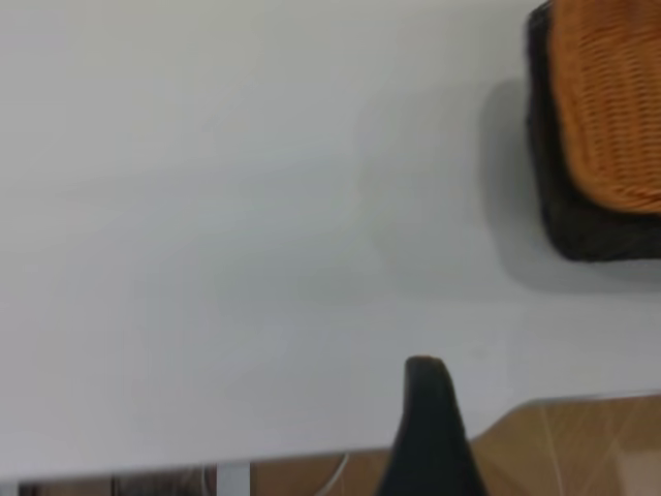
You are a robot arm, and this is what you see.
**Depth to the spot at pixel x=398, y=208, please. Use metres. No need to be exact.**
Its depth is about 0.54 m.

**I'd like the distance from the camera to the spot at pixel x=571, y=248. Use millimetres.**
About 489 mm from the camera.

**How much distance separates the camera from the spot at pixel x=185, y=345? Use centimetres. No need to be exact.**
It's roughly 49 cm from the lens.

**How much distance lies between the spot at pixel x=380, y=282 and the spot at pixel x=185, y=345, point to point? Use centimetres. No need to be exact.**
It comes to 16 cm.

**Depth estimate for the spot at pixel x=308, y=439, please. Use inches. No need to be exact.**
Maybe 18 in.

